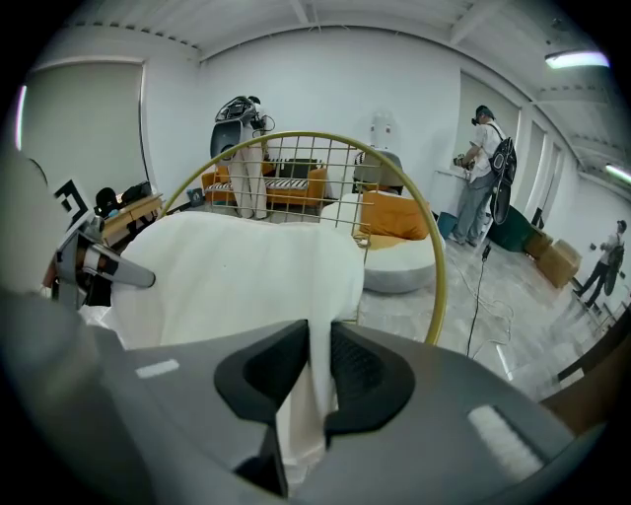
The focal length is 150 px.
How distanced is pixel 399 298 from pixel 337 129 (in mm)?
2046

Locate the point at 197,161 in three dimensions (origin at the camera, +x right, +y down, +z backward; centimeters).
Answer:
(-219.5, -155.6, -195.4)

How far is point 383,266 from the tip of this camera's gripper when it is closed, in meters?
0.741

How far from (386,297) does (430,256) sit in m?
0.356

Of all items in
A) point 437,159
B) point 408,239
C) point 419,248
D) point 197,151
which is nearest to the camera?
point 419,248

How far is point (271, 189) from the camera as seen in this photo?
1.589 m

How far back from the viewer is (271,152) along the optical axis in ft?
6.174

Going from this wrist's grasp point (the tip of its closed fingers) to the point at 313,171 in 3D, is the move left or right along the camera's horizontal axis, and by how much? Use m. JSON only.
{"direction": "left", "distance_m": 0.083}

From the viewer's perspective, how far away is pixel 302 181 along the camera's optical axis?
165.7cm

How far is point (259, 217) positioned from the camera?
1.638 metres

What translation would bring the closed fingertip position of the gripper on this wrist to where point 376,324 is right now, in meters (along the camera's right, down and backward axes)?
(0.289, 0.335, -0.590)

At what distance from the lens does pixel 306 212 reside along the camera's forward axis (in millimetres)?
1803

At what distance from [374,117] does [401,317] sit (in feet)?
6.754

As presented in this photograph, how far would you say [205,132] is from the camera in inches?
67.85

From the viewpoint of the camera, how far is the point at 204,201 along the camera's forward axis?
2.172 metres

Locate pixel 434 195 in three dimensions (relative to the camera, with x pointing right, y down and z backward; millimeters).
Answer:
(1568, -740, -1716)

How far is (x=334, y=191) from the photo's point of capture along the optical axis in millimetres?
2111

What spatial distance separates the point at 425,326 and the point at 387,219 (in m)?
0.744

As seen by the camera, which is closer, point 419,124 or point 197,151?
point 419,124

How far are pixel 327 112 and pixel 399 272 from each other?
2075 mm

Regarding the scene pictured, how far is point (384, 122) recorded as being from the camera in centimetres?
134.2

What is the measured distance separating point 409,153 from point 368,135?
605mm

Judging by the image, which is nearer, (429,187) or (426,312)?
(426,312)

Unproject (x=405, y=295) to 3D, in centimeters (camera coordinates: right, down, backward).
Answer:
(52.9, 29.2, -84.1)

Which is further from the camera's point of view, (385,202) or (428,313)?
(385,202)

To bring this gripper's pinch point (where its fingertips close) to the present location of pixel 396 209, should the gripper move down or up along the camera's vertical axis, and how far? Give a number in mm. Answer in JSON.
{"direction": "up", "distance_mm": 347}

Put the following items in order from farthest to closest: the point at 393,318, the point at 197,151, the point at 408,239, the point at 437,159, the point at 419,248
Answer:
1. the point at 197,151
2. the point at 437,159
3. the point at 408,239
4. the point at 419,248
5. the point at 393,318
